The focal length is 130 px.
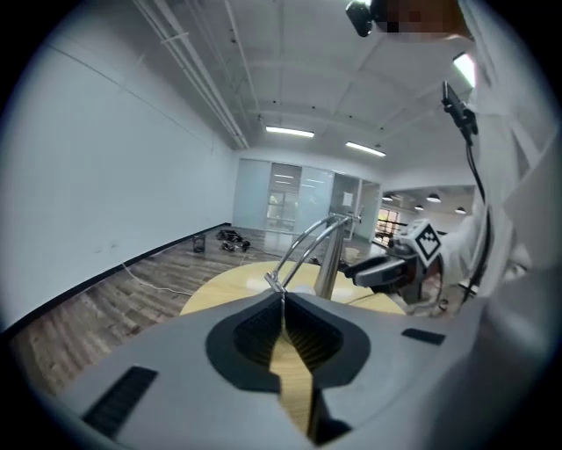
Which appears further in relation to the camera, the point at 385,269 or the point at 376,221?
the point at 376,221

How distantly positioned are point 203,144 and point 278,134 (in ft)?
8.900

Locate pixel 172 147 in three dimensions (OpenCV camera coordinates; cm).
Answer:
(-187.4, -133.9, 166.6)

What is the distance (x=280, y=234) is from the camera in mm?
4442

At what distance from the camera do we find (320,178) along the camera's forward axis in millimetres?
4400

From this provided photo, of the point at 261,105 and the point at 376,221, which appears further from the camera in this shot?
the point at 376,221

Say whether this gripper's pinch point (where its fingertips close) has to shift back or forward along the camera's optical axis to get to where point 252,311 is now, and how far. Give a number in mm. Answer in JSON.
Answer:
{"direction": "back", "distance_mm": 37}

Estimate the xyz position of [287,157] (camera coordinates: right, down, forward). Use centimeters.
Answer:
(15.5, -234.7, 426.2)

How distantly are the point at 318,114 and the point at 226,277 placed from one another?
4.368 m

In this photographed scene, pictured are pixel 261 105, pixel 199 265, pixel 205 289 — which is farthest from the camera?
pixel 261 105

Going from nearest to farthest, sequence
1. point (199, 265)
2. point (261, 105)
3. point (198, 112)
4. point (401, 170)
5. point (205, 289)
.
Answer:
point (205, 289) < point (199, 265) < point (198, 112) < point (261, 105) < point (401, 170)

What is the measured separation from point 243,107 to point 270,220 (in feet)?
11.828

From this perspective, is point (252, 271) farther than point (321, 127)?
No

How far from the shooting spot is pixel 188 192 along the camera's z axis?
92.50 inches

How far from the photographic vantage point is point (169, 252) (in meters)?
1.787

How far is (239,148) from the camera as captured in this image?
4169mm

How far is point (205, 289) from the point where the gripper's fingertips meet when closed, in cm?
33.4

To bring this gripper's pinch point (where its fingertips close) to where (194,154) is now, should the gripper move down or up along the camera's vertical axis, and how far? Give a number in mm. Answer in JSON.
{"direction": "up", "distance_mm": 1557}

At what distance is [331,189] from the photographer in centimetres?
446.4

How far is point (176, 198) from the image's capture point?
6.730 ft

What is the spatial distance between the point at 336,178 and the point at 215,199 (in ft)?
13.303

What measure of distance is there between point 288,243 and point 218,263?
192.9 centimetres

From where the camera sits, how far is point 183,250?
6.628ft

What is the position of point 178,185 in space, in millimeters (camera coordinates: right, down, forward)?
(-1940, -747, 2043)

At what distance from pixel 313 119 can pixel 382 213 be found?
15.584 feet

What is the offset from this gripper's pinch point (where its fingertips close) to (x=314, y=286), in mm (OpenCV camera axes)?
(55, 67, 135)

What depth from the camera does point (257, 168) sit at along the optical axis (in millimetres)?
4309
